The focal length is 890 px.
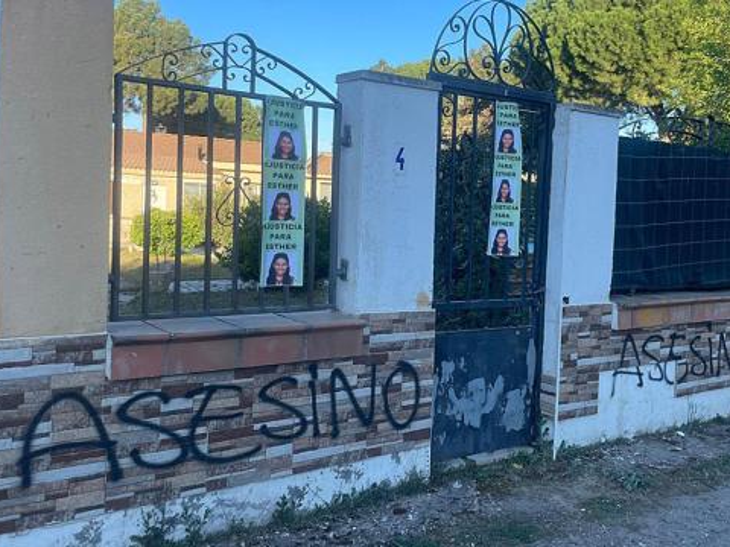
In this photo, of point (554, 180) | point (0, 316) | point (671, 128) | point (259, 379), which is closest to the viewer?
point (0, 316)

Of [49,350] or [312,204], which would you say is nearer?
[49,350]

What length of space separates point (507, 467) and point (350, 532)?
170cm

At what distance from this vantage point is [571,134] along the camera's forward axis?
6.74m

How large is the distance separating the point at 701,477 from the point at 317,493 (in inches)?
122

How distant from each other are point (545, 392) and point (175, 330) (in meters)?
3.25

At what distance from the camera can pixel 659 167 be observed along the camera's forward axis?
7.78 meters

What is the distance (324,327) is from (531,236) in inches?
89.3

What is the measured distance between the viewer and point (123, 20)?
3655 centimetres

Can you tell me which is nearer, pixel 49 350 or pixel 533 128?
pixel 49 350

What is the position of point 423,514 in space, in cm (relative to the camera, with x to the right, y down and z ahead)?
(36, 150, 555)

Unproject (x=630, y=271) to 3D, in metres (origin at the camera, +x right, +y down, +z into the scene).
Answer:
(2.27, -0.02, 7.62)

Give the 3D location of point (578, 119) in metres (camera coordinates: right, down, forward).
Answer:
(1.63, -1.18, 6.79)

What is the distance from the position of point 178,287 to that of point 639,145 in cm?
440

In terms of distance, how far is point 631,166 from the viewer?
24.6 feet

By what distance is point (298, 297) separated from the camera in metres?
5.91

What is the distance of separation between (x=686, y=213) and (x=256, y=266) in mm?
3978

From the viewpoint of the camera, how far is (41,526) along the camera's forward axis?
14.2 feet

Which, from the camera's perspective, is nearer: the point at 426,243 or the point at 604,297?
the point at 426,243

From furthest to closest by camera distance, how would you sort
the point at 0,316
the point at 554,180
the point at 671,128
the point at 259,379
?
the point at 671,128
the point at 554,180
the point at 259,379
the point at 0,316

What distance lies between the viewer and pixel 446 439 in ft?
20.6

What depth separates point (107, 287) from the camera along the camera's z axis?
14.7 ft

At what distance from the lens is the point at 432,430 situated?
6.15m
